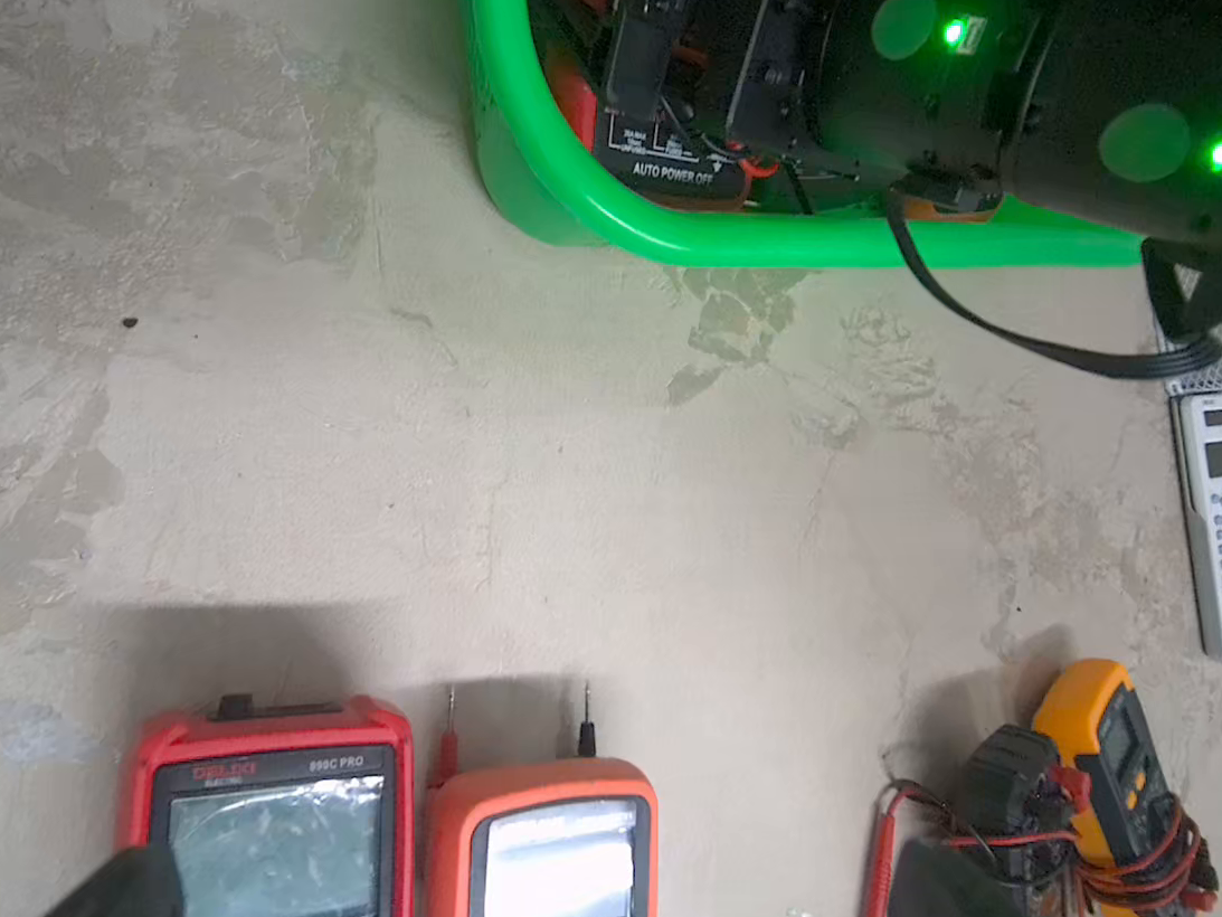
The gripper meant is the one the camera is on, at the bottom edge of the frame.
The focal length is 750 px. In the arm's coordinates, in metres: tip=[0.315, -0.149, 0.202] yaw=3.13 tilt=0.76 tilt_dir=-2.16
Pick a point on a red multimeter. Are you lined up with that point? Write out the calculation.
Red multimeter: pixel (272, 792)
Going straight down, the gripper lands at: (314, 710)
Offset right in the image ≈ -0.012 m
Offset up in the image ≈ -0.019 m
Image right, in the arm's axes = (cos(yaw), sin(yaw)) = (cos(3.13), sin(3.13)) = (-1.000, 0.012)
Image up, in the arm's axes = (-sin(yaw), cos(yaw)) = (-0.012, -1.000)
Move = offset right × image right + offset up × image up = -0.012 × (-1.000, 0.012) + (-0.019) × (-0.012, -1.000) = (0.012, 0.019) m
New position = tip + move = (0.315, -0.149) + (0.012, 0.019) = (0.327, -0.130) m
Distance to move = √(0.012² + 0.019²) = 0.022 m
Lined up (within 0.02 m)? 0.022 ≥ 0.02, so no
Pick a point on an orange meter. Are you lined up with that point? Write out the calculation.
Orange meter: pixel (540, 852)
Going straight down, the gripper lands at: (314, 710)
Offset right in the image ≈ 0.073 m
Offset up in the image ≈ -0.047 m
Image right, in the arm's axes = (cos(yaw), sin(yaw)) = (cos(3.13), sin(3.13)) = (-1.000, 0.012)
Image up, in the arm's axes = (-sin(yaw), cos(yaw)) = (-0.012, -1.000)
Move = offset right × image right + offset up × image up = 0.073 × (-1.000, 0.012) + (-0.047) × (-0.012, -1.000) = (-0.072, 0.048) m
New position = tip + move = (0.315, -0.149) + (-0.072, 0.048) = (0.243, -0.101) m
Distance to move = √((-0.072)² + 0.048²) = 0.087 m
Lined up (within 0.02 m)? 0.087 ≥ 0.02, so no
